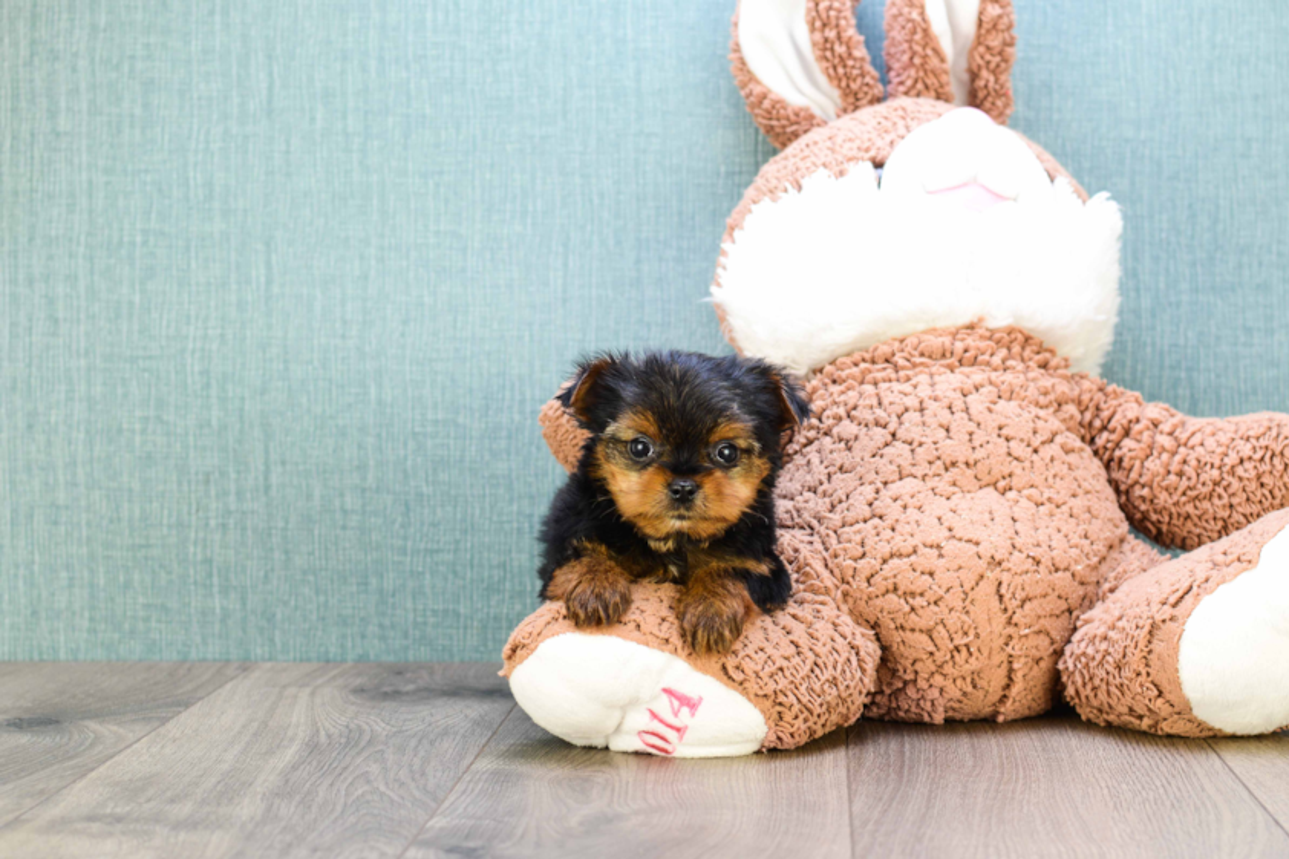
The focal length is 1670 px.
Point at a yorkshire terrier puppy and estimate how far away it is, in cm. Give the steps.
Location: (672, 492)
Endpoints: (617, 620), (706, 357)
Size in pixels = √((706 − 617)² + (620 − 357)²) = 278 px
Physical size ≈ 12.5 cm
Depth = focal length × physical size ÷ size in pixels = 1670 × 12.5 ÷ 278 = 75.1 cm
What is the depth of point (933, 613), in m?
0.803
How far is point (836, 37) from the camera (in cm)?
91.3
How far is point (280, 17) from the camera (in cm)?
99.5
